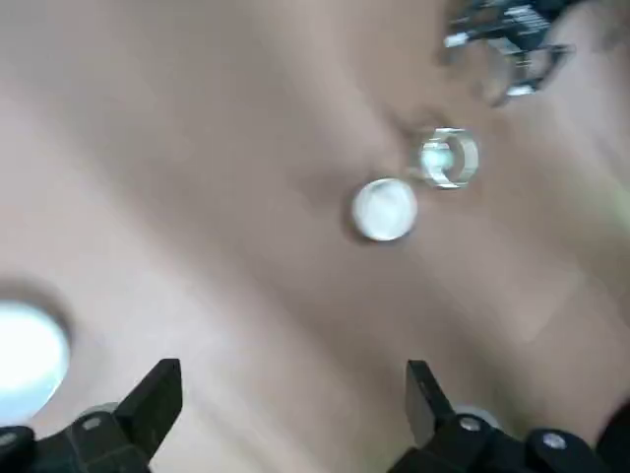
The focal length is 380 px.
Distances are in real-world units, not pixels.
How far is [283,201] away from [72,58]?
27.8 centimetres

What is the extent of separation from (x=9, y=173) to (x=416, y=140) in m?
0.500

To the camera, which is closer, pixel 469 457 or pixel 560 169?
pixel 469 457

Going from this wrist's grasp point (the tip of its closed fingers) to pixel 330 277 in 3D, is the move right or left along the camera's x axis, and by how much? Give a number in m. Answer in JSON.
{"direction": "right", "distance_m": 0.027}

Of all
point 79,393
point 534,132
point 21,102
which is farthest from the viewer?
point 534,132

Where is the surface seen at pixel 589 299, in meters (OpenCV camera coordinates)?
(0.520, 0.109, 0.722)

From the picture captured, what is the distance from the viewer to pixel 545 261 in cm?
67.3

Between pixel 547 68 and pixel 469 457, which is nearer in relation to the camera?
pixel 469 457

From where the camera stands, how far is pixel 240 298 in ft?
1.607

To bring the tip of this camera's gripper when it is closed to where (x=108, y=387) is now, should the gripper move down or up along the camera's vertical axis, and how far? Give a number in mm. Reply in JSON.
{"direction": "down", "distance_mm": 121}

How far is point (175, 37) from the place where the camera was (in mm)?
437

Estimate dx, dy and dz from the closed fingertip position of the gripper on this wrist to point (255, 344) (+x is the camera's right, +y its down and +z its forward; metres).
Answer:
(-0.072, 0.084, 0.346)

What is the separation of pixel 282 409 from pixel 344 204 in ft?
0.965

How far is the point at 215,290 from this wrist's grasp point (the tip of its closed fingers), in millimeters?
343

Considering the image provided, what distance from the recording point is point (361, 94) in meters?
0.523

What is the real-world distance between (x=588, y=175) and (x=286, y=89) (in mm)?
579

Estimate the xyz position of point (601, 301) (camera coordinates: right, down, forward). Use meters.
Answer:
(0.554, 0.115, 0.734)

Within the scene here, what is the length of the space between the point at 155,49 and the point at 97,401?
16.20 inches

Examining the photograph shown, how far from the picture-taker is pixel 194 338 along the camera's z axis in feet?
1.555

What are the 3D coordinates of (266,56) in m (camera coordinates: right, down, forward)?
(-0.063, -0.231, 0.475)

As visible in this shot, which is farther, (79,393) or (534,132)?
(534,132)

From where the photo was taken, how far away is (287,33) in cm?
48.1

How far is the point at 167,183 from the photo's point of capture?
448 mm

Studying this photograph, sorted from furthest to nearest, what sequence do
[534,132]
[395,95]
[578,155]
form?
[578,155]
[534,132]
[395,95]

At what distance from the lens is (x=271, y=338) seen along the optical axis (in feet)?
1.669

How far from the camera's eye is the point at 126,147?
43.0cm

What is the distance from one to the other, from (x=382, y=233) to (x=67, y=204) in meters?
0.388
